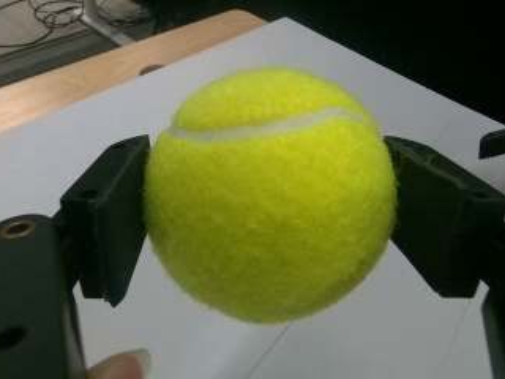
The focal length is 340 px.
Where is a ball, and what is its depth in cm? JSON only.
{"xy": [270, 193], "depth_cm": 7.5}
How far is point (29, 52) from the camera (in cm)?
164.4
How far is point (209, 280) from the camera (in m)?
0.085
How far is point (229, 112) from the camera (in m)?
0.082
